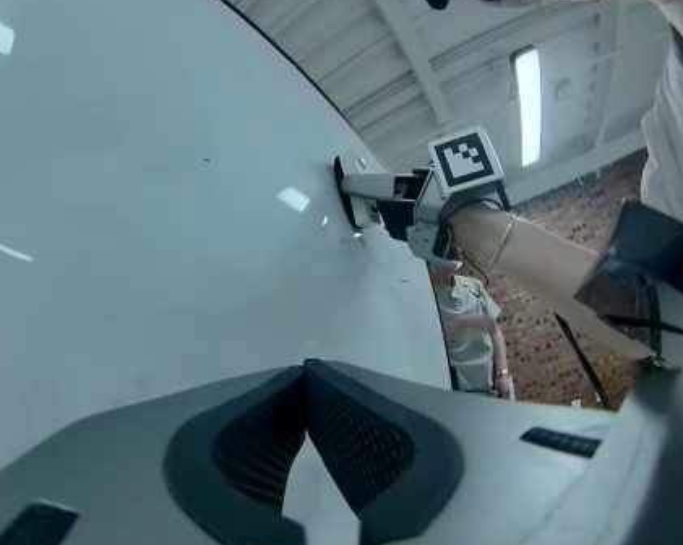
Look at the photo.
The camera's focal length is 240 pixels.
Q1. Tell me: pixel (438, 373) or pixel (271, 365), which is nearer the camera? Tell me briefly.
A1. The closer one is pixel (271, 365).

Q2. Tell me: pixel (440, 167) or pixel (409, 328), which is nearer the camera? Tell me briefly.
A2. The closer one is pixel (440, 167).

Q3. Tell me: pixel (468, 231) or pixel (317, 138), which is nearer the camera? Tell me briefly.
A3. The closer one is pixel (468, 231).

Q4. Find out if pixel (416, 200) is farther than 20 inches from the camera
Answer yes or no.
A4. no

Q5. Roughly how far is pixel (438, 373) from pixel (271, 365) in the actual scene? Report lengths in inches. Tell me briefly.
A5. The distance is about 18.9 inches.

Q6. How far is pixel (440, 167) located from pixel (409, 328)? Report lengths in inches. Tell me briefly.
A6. I get 10.8 inches.

